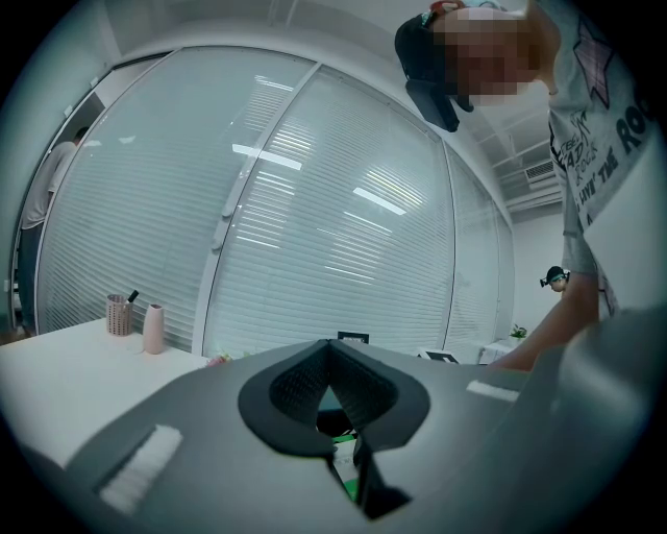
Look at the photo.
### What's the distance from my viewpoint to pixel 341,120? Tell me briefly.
611 millimetres from the camera.

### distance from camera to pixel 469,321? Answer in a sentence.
I'd estimate 861 millimetres.

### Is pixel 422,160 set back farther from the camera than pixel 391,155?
Yes.

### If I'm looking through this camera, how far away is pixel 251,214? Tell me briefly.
Maybe 453 millimetres.

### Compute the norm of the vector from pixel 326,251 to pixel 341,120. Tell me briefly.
675 millimetres or so.

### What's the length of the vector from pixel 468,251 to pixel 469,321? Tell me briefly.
Roughly 498 millimetres.

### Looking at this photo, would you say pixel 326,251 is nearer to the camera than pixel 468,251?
Yes.

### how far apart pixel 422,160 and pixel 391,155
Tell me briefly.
Straight line: 302 millimetres.

